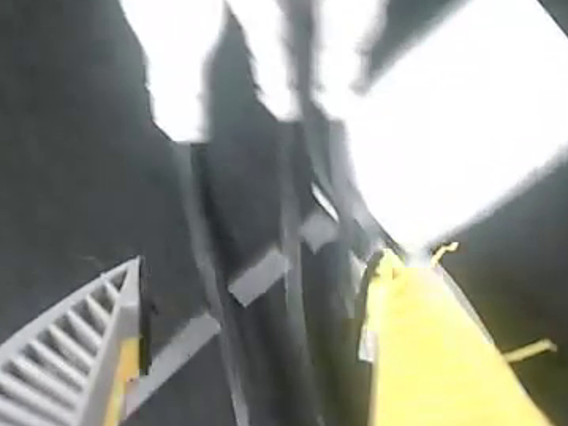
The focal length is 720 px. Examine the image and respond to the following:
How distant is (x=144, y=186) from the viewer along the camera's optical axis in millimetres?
166

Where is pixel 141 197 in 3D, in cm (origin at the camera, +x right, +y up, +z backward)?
(-3.3, 0.4, -16.7)

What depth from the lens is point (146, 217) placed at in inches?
6.61

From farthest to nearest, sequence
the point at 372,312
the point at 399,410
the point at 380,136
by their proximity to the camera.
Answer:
the point at 380,136 > the point at 372,312 > the point at 399,410

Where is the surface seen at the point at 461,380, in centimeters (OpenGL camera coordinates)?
(2.3, -2.2, -9.9)

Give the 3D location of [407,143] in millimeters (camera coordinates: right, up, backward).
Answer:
(24, 13, -140)

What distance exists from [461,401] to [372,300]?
1.05 inches

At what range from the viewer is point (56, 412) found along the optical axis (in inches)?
3.56

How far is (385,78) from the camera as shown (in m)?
0.14

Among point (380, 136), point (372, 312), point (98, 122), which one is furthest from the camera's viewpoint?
point (98, 122)

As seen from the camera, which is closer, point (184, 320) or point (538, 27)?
point (538, 27)

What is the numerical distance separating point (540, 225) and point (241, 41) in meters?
0.08

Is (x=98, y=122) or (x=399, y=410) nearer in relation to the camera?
(x=399, y=410)

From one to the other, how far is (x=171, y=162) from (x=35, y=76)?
0.121 ft

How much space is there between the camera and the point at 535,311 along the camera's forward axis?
0.17m

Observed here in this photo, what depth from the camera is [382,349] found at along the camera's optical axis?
10.7 cm

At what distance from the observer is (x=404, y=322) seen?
0.368ft

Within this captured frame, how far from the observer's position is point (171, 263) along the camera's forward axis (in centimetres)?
17.1

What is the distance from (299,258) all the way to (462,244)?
3.6 centimetres

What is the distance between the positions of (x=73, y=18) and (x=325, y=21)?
58 mm

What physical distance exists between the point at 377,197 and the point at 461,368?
0.05m

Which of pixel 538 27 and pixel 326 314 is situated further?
pixel 326 314

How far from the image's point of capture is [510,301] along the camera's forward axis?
0.17 metres
